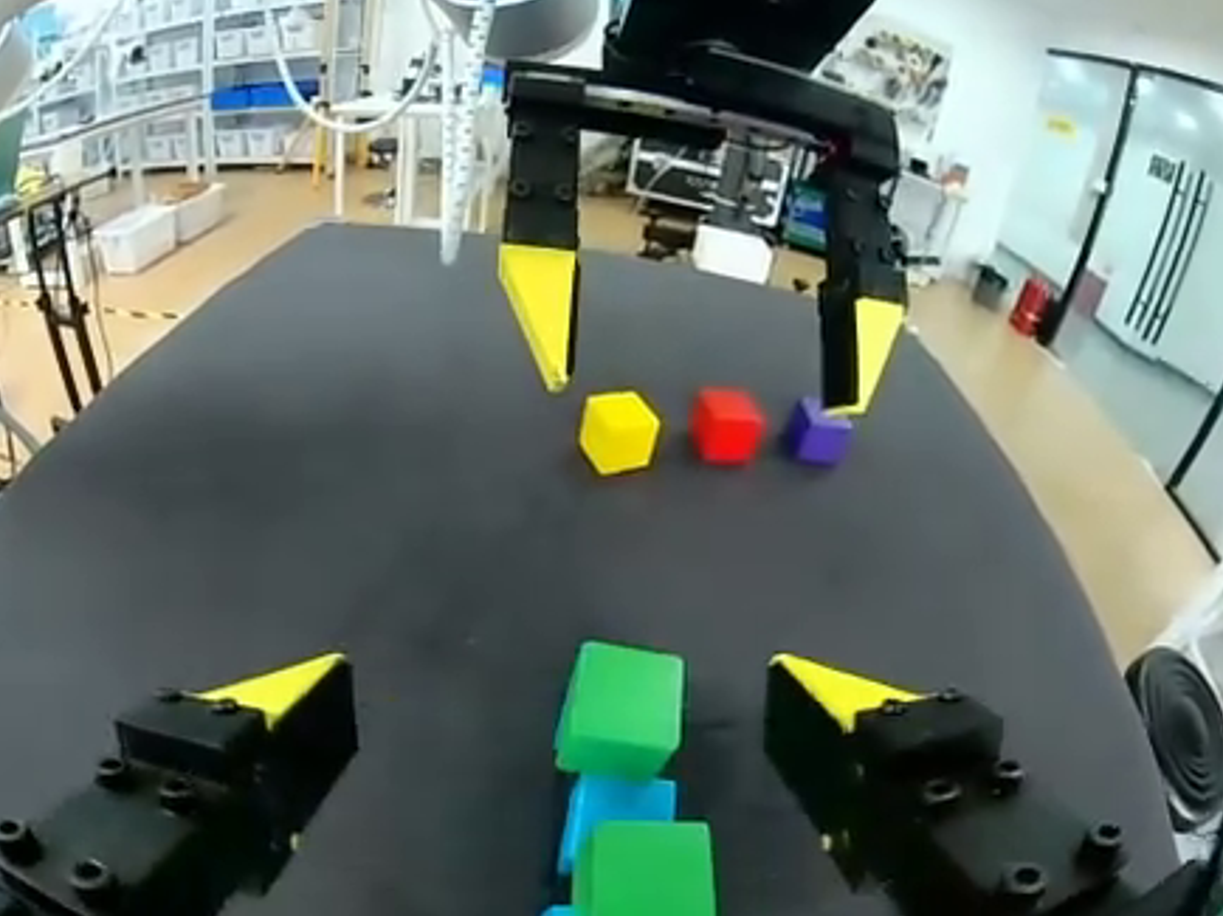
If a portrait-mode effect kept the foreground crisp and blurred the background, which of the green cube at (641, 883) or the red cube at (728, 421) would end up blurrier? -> the red cube
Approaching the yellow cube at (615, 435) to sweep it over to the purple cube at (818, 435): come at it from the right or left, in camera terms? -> left
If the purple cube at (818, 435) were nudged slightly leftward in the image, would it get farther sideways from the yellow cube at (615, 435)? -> no
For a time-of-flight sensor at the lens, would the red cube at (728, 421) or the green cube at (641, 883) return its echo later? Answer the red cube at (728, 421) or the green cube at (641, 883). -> the red cube
